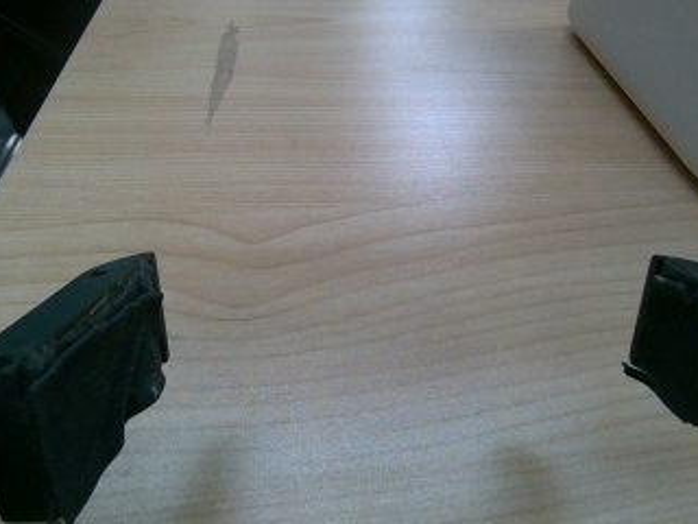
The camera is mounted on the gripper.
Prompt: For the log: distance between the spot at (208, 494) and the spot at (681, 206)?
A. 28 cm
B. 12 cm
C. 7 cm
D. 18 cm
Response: D

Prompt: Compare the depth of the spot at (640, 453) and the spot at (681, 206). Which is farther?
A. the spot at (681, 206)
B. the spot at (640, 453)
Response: A

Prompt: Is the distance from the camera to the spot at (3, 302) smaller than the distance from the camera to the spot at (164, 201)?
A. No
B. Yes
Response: B

